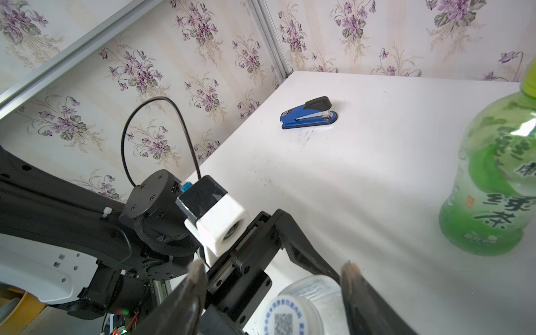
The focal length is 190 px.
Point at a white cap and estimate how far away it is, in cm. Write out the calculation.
Location: (291, 314)
Opposite edges: (264, 314), (319, 314)
Size in the image = 319 − 264 = 55 px
Actual size ≈ 3.2 cm
Distance from the camera = focal length × actual size / size in the image = 190 × 3.2 / 55 = 11.1 cm
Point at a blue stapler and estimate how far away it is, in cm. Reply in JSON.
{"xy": [313, 113], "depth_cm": 48.0}
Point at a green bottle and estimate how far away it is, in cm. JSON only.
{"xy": [488, 208], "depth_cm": 17.4}
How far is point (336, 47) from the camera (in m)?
0.57
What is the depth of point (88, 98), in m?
0.50
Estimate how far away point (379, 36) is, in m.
0.47
